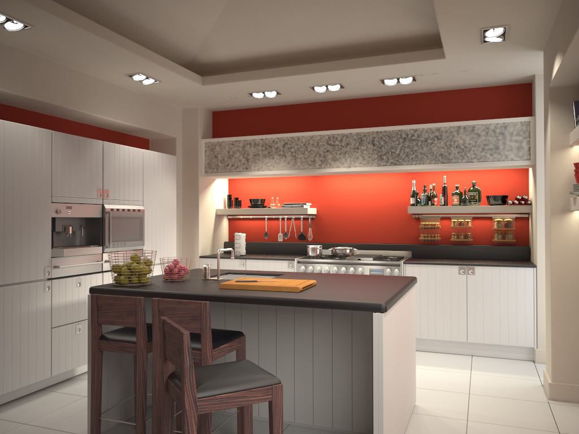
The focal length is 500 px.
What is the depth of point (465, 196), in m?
5.899
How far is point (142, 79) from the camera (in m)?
5.301
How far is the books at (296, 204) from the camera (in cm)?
683.6
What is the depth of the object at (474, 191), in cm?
604.8
